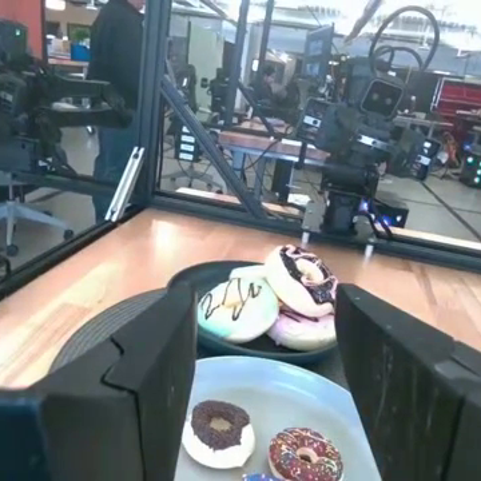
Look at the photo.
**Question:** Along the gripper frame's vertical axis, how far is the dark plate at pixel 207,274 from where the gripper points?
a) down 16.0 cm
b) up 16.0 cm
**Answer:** a)

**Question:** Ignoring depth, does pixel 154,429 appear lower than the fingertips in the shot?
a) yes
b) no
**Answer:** a)

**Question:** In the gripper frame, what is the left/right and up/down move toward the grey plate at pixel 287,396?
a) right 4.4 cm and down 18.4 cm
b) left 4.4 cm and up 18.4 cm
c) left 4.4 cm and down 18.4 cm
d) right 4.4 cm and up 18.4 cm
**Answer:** a)

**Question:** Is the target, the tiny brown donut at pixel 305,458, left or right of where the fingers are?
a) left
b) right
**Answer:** b)

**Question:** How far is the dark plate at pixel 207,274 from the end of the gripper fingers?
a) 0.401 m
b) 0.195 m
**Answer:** a)

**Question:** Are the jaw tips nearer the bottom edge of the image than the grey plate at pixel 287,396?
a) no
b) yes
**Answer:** a)

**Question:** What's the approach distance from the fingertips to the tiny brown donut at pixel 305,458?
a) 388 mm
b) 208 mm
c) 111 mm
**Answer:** c)

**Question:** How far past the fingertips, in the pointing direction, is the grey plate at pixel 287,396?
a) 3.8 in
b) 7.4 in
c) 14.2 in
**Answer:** b)

